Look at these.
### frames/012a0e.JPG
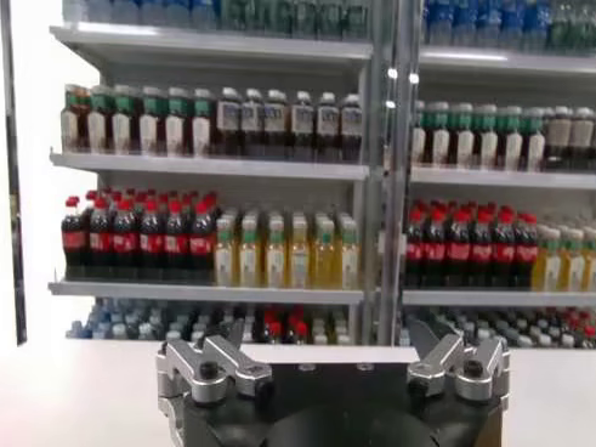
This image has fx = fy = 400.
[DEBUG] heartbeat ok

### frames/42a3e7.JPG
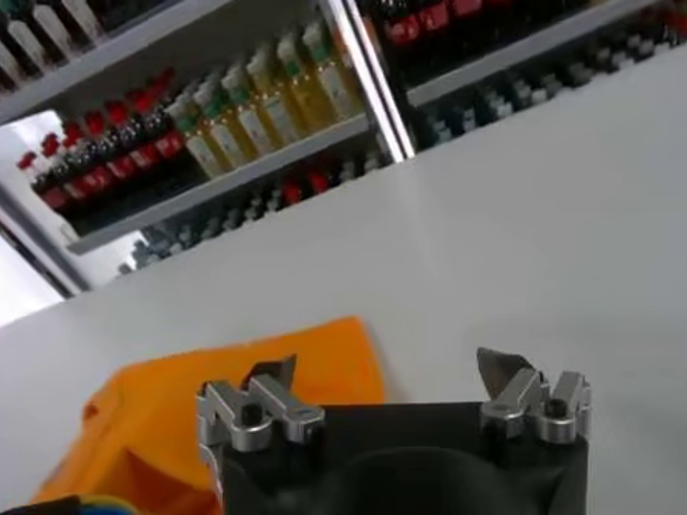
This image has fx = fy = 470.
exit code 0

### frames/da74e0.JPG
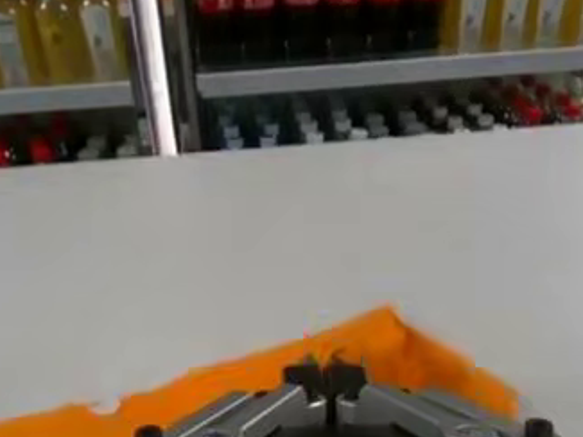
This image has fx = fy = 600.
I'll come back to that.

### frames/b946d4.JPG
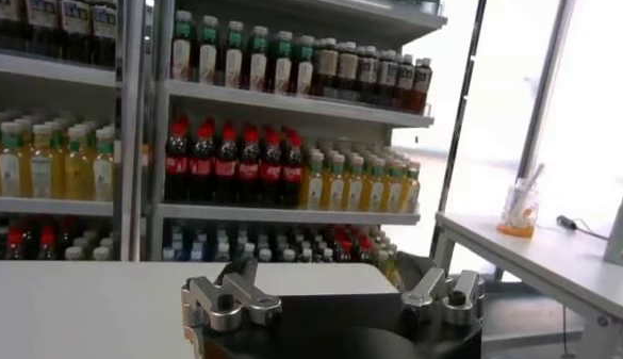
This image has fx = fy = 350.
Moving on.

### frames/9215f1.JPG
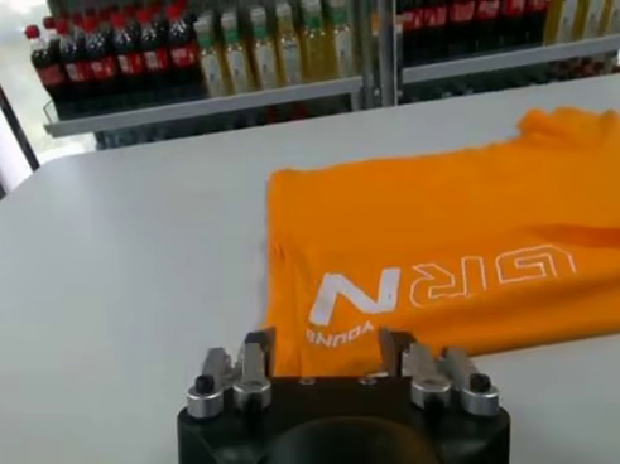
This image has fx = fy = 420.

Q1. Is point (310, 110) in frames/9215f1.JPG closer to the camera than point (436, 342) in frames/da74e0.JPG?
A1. No

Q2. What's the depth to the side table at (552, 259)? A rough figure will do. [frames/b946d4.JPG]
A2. 81 cm

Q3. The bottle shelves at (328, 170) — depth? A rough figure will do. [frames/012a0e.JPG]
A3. 112 cm

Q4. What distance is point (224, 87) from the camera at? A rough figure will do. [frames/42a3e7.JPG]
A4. 108 cm

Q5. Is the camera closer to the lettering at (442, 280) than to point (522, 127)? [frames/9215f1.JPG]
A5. Yes

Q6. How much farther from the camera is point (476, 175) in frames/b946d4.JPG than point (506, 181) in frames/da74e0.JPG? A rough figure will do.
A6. 162 cm

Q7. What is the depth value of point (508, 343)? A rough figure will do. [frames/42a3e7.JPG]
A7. 30 cm

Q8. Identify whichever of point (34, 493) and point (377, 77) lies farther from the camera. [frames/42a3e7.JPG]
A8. Point (377, 77)

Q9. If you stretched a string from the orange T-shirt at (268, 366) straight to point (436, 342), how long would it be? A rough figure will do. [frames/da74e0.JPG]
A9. 8 cm

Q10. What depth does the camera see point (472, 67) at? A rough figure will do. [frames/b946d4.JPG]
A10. 112 cm

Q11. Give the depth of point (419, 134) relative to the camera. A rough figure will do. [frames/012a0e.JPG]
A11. 115 cm

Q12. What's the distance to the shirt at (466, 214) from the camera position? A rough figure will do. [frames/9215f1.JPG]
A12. 40 cm

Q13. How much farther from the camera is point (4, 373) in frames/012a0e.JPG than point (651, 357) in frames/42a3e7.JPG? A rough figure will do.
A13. 26 cm

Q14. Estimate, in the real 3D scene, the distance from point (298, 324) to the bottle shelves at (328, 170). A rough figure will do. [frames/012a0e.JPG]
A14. 46 cm

